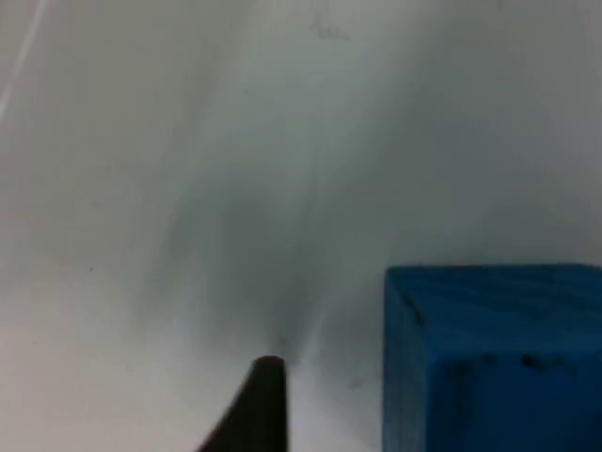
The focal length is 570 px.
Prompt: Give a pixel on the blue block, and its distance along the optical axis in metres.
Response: (491, 358), 0.087 meters

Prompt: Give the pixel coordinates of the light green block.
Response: I can't answer that: there isn't a light green block in the photo.

